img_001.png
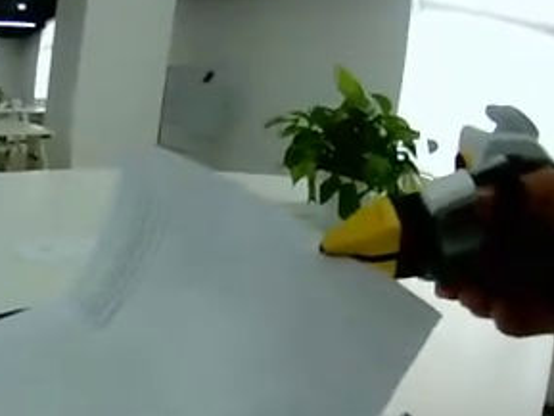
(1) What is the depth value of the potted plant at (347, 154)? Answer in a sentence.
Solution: Relative to the camera, the potted plant at (347, 154) sits at a depth of 92.4 centimeters.
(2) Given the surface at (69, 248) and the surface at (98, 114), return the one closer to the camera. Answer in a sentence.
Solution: In the depth comparison of the surface at (69, 248) and the surface at (98, 114), the closer one is the surface at (69, 248).
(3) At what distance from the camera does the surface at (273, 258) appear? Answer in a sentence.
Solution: The camera is separated from the surface at (273, 258) by 26.2 centimeters.
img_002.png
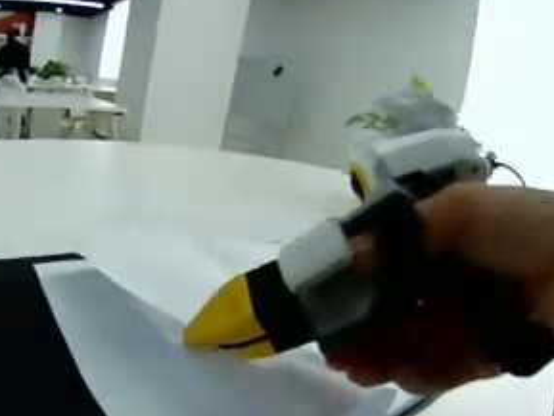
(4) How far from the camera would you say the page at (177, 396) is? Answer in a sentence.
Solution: The distance from the camera to the page at (177, 396) is 23.9 centimeters.
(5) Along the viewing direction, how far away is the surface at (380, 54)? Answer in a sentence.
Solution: The surface at (380, 54) appears at a camera distance of 296.3 centimeters.
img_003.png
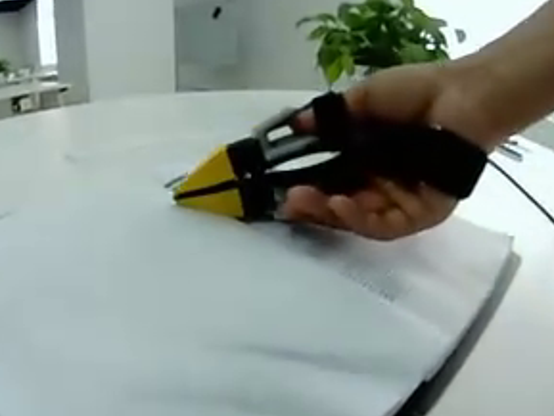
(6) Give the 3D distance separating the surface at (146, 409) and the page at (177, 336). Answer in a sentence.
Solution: The surface at (146, 409) and the page at (177, 336) are 4.3 centimeters apart.
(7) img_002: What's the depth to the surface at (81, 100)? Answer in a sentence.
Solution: Measured from the camera, the surface at (81, 100) is 252.3 centimeters away.
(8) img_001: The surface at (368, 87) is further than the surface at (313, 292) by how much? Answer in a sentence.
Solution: From the camera, the surface at (368, 87) is more distant than the surface at (313, 292) by 245.8 centimeters.
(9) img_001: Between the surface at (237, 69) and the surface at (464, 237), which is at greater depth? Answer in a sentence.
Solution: Between the surface at (237, 69) and the surface at (464, 237), the more distant from the lens is the surface at (237, 69).
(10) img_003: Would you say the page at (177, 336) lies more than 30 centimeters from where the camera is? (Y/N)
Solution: N
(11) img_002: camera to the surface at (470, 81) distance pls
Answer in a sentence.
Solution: From where the picture was taken, the surface at (470, 81) is about 248.0 centimeters away.
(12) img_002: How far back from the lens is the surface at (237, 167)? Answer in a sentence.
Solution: The estimated depth of the surface at (237, 167) from the camera is 109.0 centimeters.
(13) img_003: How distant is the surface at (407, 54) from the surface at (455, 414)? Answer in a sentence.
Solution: The straight-line distance between the surface at (455, 414) and the surface at (407, 54) is 77.1 centimeters.
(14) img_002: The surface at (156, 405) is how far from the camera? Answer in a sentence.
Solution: The distance from the camera to the surface at (156, 405) comes out to 22.4 centimeters.
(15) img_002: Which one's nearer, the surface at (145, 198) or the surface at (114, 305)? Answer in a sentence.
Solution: Depth-wise, of the surface at (145, 198) and the surface at (114, 305), the nearer is the surface at (114, 305).
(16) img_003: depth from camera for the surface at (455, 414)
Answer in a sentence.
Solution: The depth at the surface at (455, 414) is 15.0 centimeters.
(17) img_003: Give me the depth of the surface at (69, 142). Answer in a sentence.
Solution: The surface at (69, 142) is at a depth of 53.8 centimeters.
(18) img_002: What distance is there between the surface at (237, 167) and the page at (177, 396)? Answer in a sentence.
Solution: The Euclidean distance from the surface at (237, 167) to the page at (177, 396) measures 88.3 centimeters.
